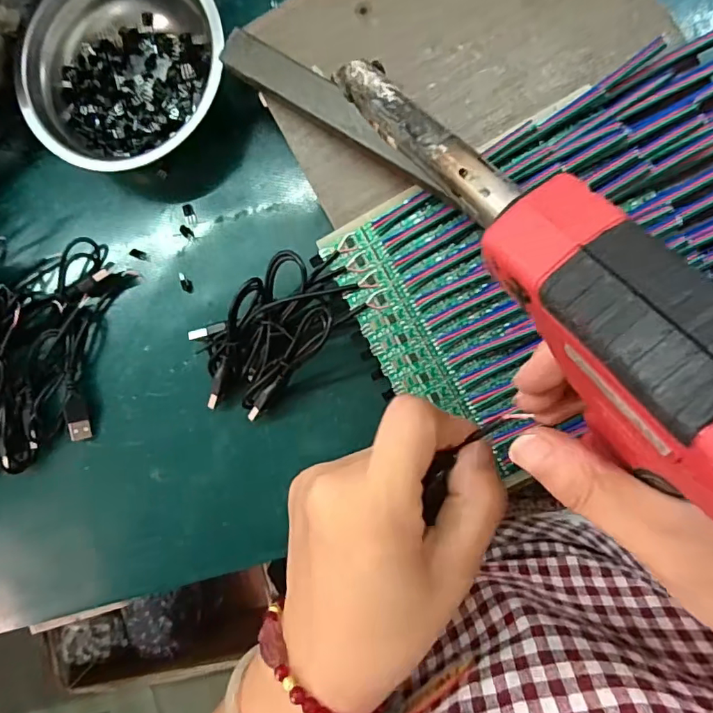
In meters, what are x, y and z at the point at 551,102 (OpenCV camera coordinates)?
(0.102, -0.134, 0.278)

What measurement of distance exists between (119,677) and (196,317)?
3.081 ft

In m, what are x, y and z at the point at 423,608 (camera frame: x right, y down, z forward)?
(0.023, 0.088, 0.182)

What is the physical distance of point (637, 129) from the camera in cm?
26.1

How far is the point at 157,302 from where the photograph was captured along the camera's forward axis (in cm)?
32.9

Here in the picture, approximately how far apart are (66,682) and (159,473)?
2.780ft

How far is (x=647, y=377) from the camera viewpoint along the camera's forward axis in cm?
10.8

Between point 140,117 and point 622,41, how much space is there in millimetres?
279

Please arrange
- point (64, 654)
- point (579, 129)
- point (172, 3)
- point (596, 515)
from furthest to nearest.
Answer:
point (64, 654), point (172, 3), point (579, 129), point (596, 515)

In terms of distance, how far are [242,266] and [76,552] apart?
0.219m

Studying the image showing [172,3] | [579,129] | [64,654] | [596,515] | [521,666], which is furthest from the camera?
[64,654]

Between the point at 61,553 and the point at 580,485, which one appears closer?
the point at 580,485

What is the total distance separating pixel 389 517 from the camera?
173 millimetres

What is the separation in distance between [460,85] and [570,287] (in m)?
0.208

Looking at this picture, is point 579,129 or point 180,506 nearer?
point 579,129

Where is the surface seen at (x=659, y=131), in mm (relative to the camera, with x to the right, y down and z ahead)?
(148, -111, 263)

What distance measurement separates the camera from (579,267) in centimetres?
11.9

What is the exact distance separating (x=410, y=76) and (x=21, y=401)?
30.9 cm

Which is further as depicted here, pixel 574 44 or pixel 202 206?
pixel 202 206

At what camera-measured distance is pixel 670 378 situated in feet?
0.348

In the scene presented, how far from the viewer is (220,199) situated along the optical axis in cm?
32.7

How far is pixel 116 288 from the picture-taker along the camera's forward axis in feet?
1.085

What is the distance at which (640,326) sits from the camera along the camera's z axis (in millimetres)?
111
